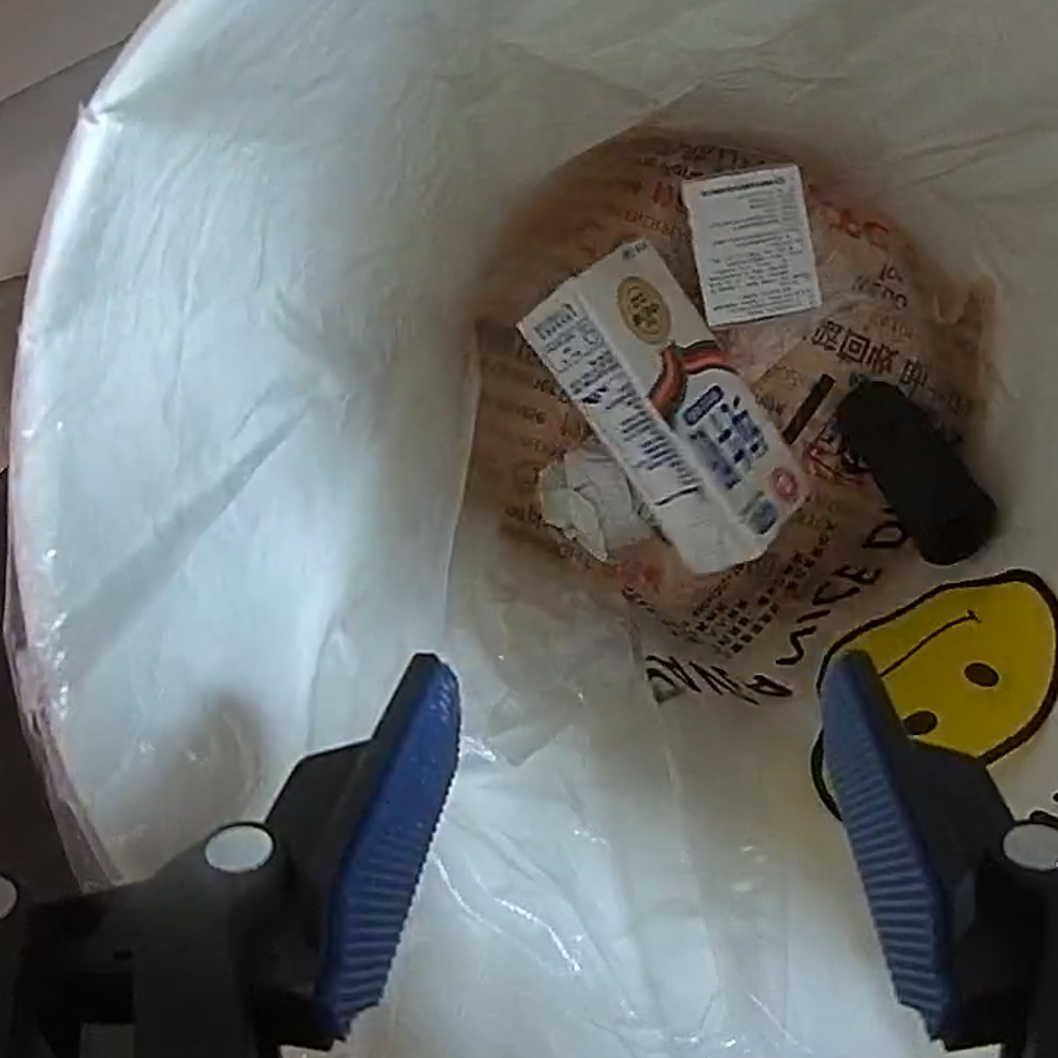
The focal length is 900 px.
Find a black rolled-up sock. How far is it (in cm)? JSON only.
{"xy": [915, 488], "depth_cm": 33.3}
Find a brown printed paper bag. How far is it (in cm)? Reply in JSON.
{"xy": [887, 310], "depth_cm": 36.7}
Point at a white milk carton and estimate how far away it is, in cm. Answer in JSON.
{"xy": [662, 421], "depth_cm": 32.7}
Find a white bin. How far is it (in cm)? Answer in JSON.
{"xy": [290, 101], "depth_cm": 10.5}
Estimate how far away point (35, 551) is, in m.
0.087
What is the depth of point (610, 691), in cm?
27.3
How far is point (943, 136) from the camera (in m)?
0.236
